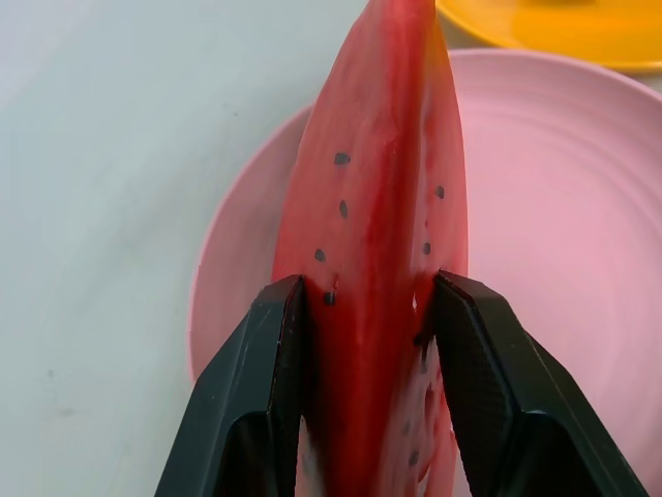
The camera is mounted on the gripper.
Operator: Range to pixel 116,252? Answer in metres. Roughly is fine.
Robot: approx. 0.23 m
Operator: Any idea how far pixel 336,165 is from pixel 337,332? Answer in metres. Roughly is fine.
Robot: approx. 0.04 m
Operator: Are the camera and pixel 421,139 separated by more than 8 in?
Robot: no
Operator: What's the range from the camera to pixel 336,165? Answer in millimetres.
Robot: approx. 87 mm
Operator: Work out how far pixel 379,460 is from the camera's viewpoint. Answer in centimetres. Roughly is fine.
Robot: approx. 8 cm
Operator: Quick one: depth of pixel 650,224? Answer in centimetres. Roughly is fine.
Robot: approx. 14 cm
